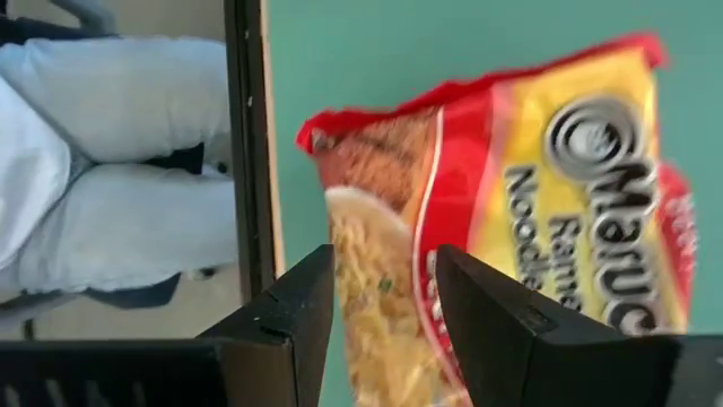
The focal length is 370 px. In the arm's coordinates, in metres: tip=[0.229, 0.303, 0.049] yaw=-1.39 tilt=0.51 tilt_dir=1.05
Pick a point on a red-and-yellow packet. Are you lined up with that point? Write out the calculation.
Red-and-yellow packet: at (510, 215)
Spot straight below the gripper: (401, 263)
Offset right in the image ≈ 0.031 m
Offset up in the image ≈ 0.016 m
Image right, in the arm's axes = (cos(yaw), sin(yaw)) = (cos(-1.39), sin(-1.39)) = (0.180, -0.984)
Image up, in the arm's axes = (-sin(yaw), cos(yaw)) = (0.984, 0.180)
Move = offset right × image right + offset up × image up = 0.031 × (0.180, -0.984) + 0.016 × (0.984, 0.180) = (0.021, -0.028) m
New position = tip + move = (0.229, 0.303) + (0.021, -0.028) = (0.250, 0.275) m
Length of the move = √(0.021² + (-0.028)²) = 0.035 m
Lined up (within 0.02 m)? 0.035 ≥ 0.02, so no
